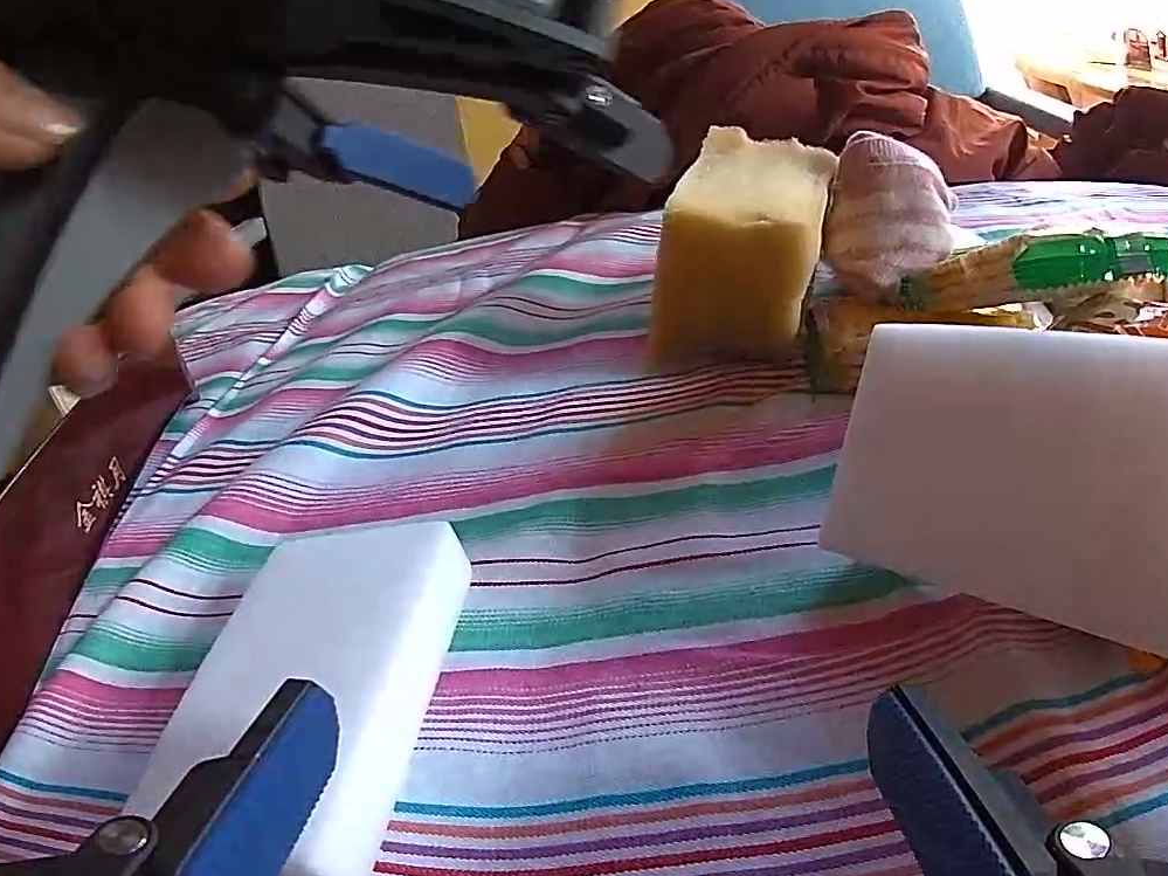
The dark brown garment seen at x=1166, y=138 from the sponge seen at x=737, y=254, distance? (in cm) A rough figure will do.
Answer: 45
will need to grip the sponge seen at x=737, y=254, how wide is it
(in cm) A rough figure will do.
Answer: 5
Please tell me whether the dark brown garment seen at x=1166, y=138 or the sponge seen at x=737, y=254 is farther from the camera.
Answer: dark brown garment
